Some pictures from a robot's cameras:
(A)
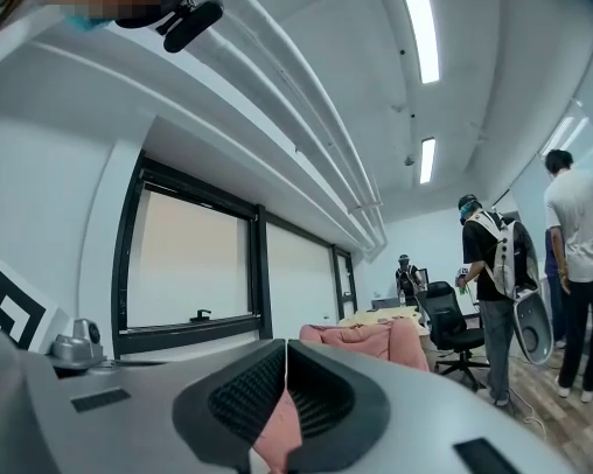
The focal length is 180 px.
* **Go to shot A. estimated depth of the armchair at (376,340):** 0.8 m
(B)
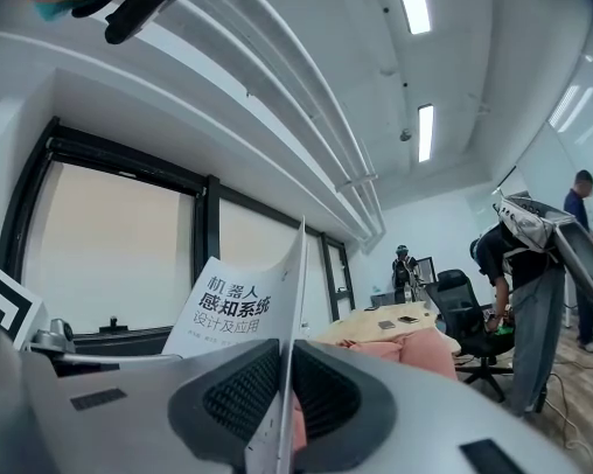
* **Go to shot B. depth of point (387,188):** 3.0 m
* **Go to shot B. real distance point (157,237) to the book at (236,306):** 0.7 m
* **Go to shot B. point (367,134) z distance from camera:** 1.8 m
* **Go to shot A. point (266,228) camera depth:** 1.6 m
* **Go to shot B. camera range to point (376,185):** 2.9 m
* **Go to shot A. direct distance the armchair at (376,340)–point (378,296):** 3.0 m
